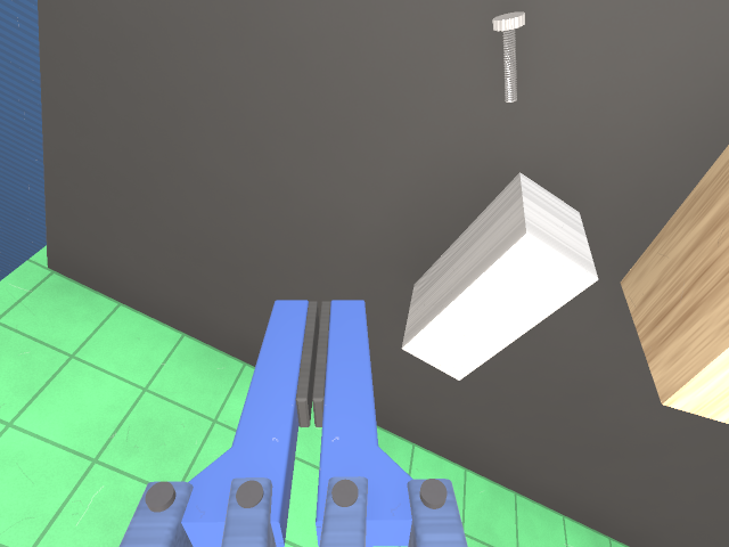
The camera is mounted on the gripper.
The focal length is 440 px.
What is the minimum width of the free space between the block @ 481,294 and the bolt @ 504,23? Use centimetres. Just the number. 3.0
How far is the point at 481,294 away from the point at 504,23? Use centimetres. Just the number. 8.8
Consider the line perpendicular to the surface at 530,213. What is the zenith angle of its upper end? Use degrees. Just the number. 90
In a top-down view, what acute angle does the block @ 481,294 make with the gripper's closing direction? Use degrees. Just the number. 61
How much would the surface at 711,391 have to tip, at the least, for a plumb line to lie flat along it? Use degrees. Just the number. 90
